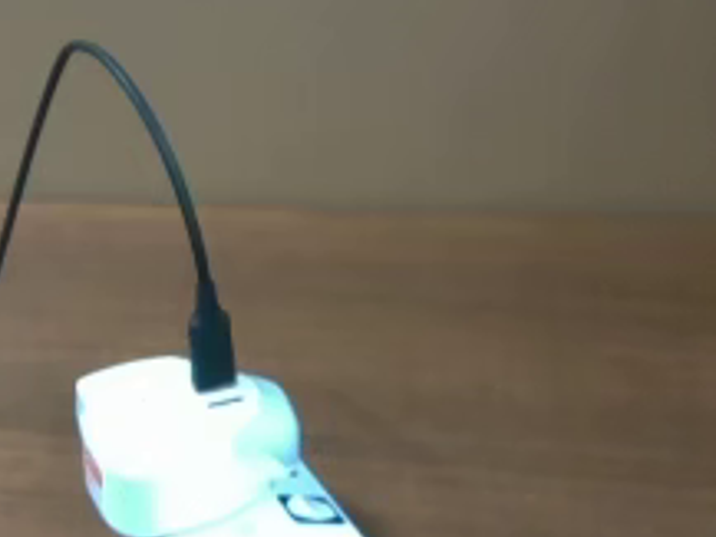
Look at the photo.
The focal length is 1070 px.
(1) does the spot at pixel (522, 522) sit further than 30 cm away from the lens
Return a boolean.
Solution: true
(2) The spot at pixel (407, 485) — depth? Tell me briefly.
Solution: 41.4 cm from the camera.
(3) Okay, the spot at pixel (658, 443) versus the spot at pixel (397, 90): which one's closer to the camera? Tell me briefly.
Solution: The nearer one is the spot at pixel (658, 443).
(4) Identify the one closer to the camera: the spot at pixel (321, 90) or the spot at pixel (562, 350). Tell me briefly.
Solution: the spot at pixel (562, 350)
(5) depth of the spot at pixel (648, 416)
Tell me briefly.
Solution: Depth: 46.8 cm.
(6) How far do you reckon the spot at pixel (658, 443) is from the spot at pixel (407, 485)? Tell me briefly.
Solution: Just about 10.6 cm.
